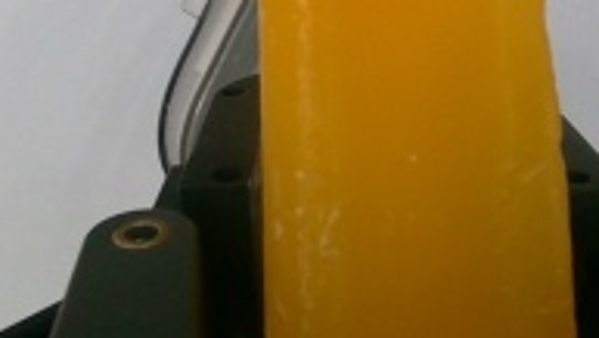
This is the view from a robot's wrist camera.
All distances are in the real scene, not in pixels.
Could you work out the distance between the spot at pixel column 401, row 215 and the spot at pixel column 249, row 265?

2 cm

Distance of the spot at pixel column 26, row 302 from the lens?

25 cm

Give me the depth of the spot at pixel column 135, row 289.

7 cm

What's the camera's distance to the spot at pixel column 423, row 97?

7 cm

